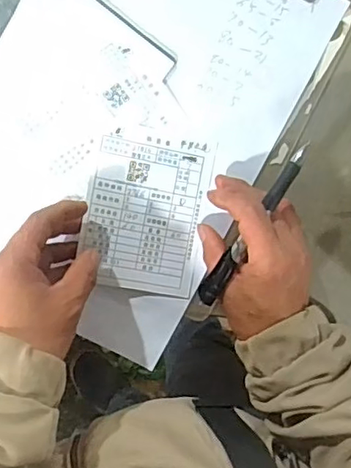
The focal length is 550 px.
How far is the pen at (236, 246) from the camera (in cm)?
40.6
